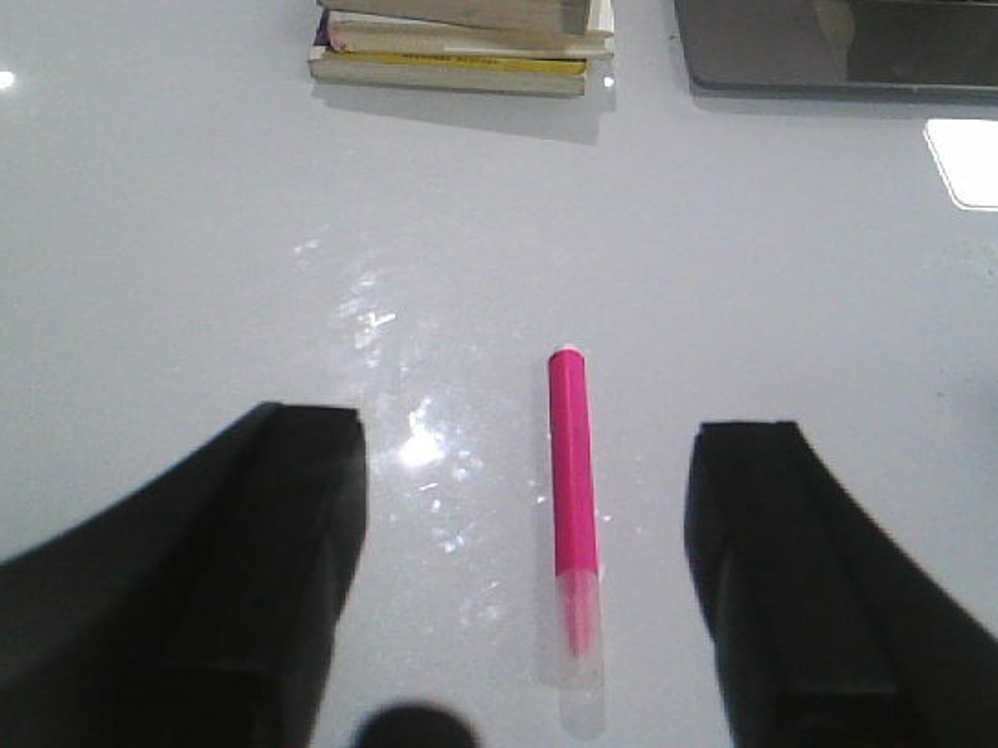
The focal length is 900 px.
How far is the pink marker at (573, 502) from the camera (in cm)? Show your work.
Actual span ~ 12.6 cm
Opposite edges: (568, 348), (581, 686)
Span in the image = sqrt((581 - 568)**2 + (686 - 348)**2) = 338 px
Depth = focal length * actual span / span in the image = 900 * 12.6 / 338 = 33.6 cm
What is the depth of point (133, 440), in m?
0.352
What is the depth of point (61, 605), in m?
0.070
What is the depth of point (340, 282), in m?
0.411
